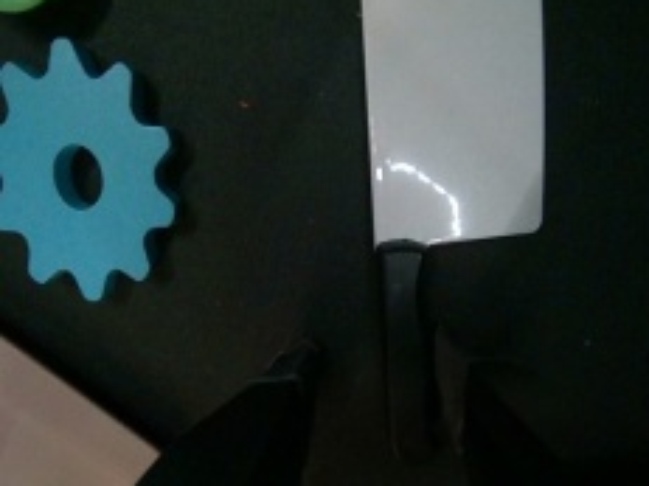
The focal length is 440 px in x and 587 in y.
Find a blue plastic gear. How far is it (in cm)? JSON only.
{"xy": [80, 167], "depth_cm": 13.2}
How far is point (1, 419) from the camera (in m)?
0.143
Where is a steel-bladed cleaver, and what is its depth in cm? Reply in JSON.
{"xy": [450, 88], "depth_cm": 13.3}
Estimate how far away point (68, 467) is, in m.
0.148
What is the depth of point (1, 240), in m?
0.135
